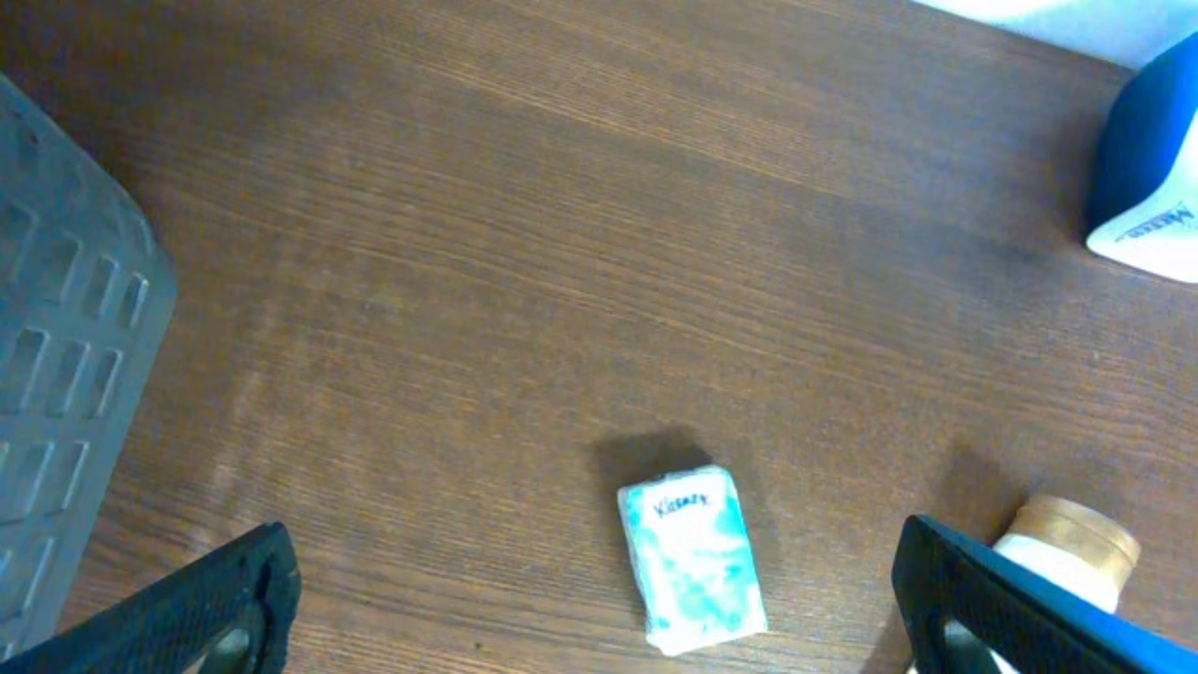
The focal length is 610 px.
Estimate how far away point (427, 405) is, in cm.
30.2
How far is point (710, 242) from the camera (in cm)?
33.9
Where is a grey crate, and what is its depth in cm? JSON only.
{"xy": [85, 264], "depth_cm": 21.2}
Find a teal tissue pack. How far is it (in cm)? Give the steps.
Location: (680, 512)
Opposite edges: (635, 572), (749, 548)
Size in the image = √((749 − 635)² + (572 − 548)²) = 116 px
Actual size ≈ 5.3 cm
Distance from the camera = focal length × actual size / size in the image = 610 × 5.3 / 116 = 27.9 cm
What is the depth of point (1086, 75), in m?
0.395
